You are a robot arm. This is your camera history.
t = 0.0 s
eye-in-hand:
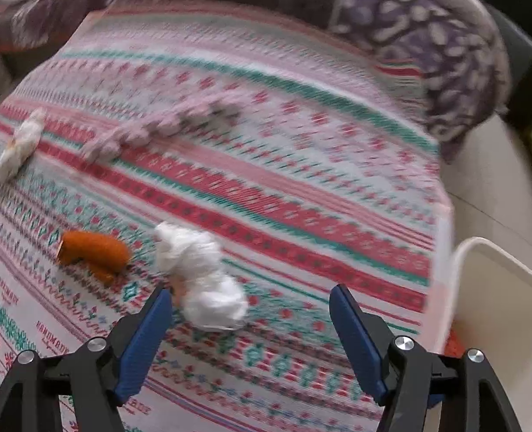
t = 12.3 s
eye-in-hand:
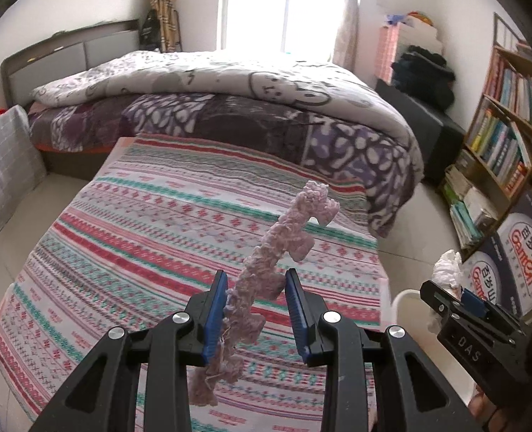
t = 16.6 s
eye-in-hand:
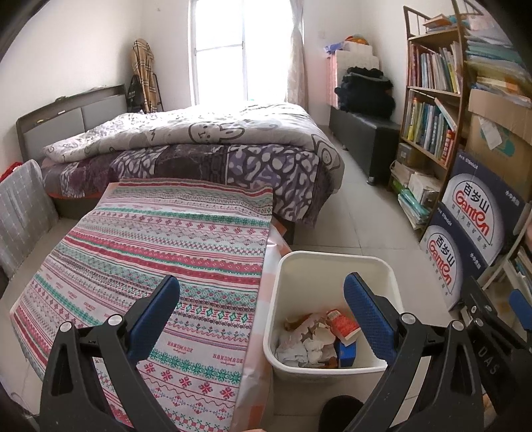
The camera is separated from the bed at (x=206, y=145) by 63.7 cm.
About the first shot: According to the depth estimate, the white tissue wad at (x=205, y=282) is 13.5 cm from the camera.
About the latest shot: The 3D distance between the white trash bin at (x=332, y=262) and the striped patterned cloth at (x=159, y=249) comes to 35.0 cm.
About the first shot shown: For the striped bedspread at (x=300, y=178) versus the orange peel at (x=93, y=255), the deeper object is the striped bedspread.
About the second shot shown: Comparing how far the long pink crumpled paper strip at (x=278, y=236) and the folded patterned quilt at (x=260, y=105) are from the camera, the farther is the folded patterned quilt.
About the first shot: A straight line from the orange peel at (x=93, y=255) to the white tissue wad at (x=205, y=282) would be 8.3 cm long.
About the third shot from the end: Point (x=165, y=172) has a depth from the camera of 19.6 cm.
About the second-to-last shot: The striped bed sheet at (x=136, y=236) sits 29.9 cm from the camera.
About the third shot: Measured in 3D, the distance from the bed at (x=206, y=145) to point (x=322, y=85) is 210.8 cm.
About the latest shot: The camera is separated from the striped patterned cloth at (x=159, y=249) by 38.8 cm.
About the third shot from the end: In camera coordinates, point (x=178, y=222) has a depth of 17.9 cm.
